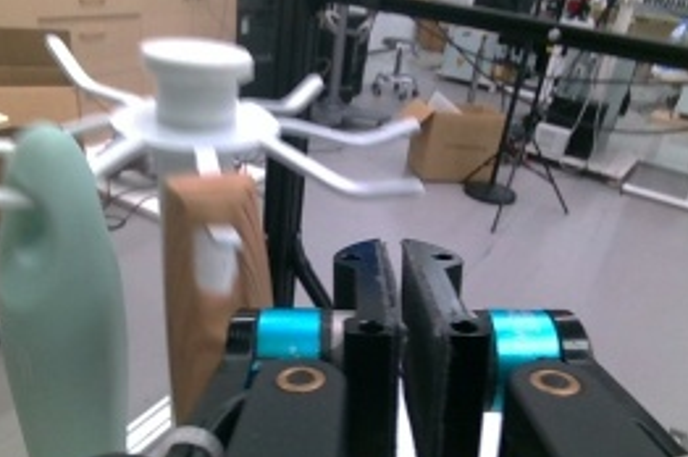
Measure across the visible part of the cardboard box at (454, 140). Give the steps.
Actual span ≈ 45.4 cm
Edge pixels: (410, 140), (497, 140)
Apparent span = 497 − 410 = 87 px
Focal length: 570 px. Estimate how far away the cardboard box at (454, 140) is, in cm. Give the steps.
Distance = focal length × actual span / apparent span = 570 × 45.4 / 87 = 297.4 cm
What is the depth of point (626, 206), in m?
3.08
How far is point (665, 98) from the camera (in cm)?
406.7
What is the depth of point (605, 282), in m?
2.30
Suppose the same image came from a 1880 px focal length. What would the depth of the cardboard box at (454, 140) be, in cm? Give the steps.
Distance = focal length × actual span / apparent span = 1880 × 45.4 / 87 = 981.1 cm
